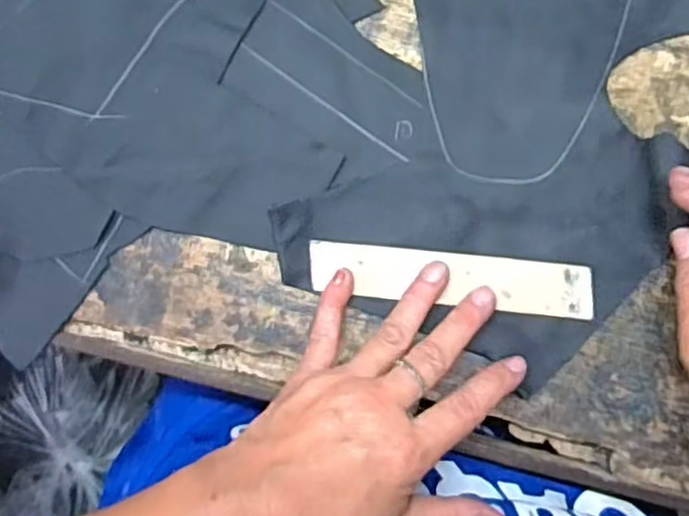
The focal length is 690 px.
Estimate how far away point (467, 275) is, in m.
0.331
